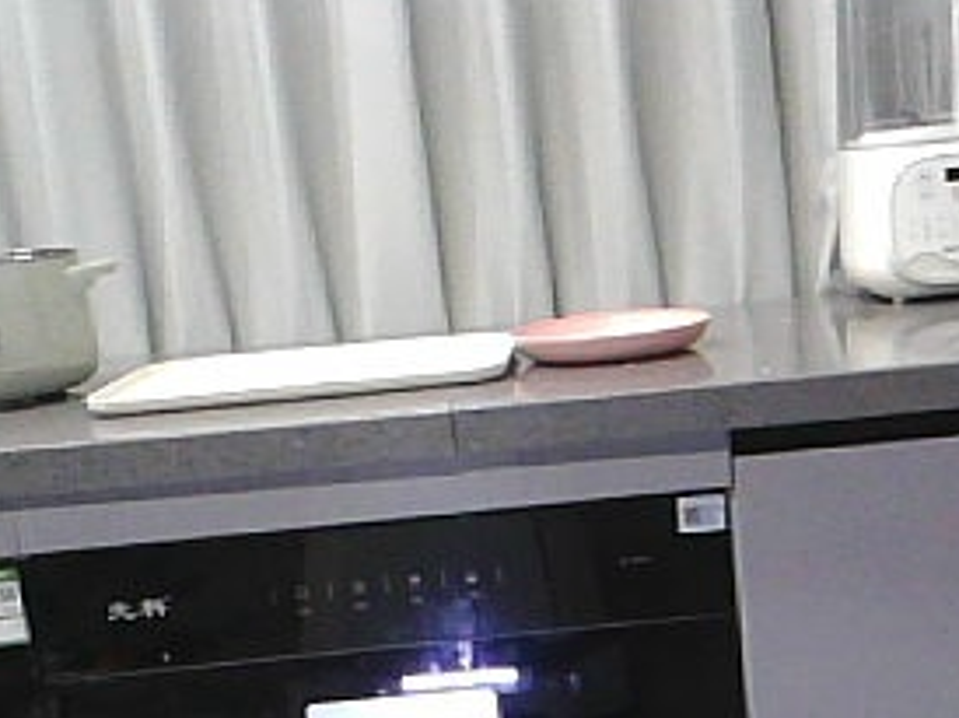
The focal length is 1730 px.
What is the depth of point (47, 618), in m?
1.45
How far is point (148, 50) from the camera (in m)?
1.91
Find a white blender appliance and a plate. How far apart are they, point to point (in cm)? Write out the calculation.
White blender appliance: at (932, 145), depth ≈ 180.2 cm
Plate: at (631, 334), depth ≈ 157.1 cm
Offset across the image ≈ 38.0 cm
Depth offset = 180.2 - 157.1 = 23.1 cm
Total distance = √(offset across the image² + depth offset²) = √(38.0² + 23.1²) = 44.5 cm
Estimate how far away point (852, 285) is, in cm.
200.9
